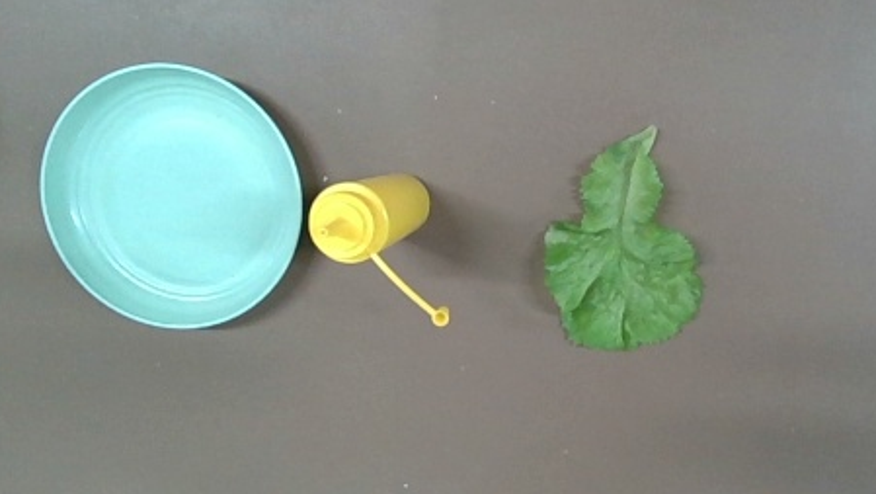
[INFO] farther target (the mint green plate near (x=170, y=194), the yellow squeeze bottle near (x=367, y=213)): the mint green plate
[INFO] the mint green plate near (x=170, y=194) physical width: 20.1 cm
